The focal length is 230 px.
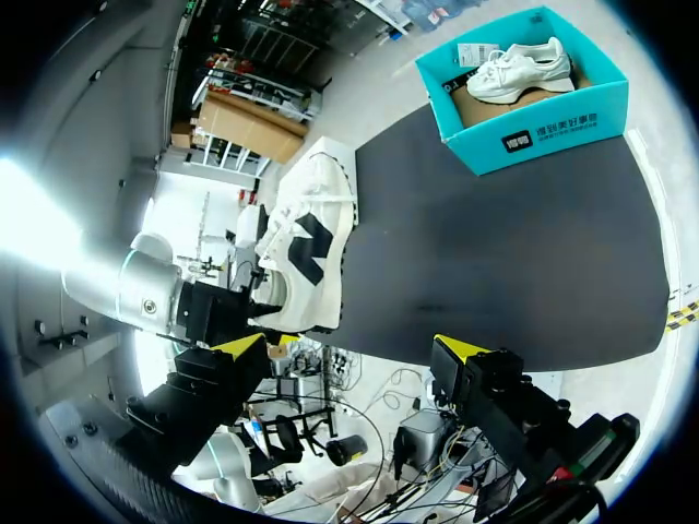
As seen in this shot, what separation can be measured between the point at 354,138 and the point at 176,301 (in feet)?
7.873

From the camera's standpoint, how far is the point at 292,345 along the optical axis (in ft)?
8.099

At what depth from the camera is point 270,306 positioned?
310 millimetres

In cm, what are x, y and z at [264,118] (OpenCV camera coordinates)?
(-131.0, -211.0, 286.3)

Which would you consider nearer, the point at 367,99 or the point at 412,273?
the point at 412,273

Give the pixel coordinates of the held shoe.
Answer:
(311, 251)

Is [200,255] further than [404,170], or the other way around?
[200,255]

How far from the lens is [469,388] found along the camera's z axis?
2.71 inches

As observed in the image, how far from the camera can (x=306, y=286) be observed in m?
0.316

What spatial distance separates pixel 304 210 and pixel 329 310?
0.152m

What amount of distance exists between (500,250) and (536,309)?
0.453 feet

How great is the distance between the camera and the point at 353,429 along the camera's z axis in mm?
1678

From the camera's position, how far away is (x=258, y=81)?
247.0 cm

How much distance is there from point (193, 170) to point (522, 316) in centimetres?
549.1

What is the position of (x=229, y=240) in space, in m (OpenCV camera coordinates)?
(-1.789, -0.252, 3.070)

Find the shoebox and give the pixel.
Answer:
(541, 124)

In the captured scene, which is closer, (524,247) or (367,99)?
(524,247)

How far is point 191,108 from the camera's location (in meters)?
3.151

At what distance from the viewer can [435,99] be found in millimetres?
363
